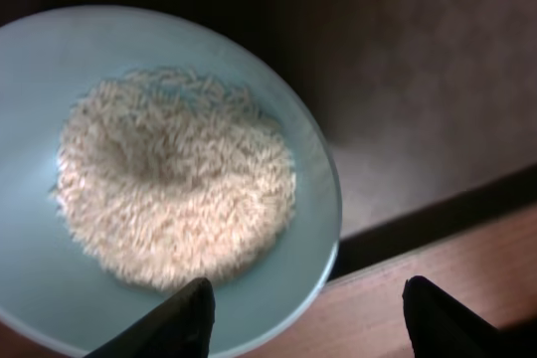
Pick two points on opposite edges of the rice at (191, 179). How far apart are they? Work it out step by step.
Actual span ≈ 9.2 cm
Edges: (58, 179), (294, 179)
Apparent span = 294 − 58 = 236 px
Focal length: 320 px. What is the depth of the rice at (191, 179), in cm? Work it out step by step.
Depth = focal length × actual span ÷ apparent span = 320 × 9.2 ÷ 236 = 12.5 cm
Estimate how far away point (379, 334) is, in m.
0.193
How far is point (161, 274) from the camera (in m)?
0.137
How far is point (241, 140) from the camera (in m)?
0.130
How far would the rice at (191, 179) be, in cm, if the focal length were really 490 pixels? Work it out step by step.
Depth = focal length × actual span ÷ apparent span = 490 × 9.2 ÷ 236 = 19.1 cm
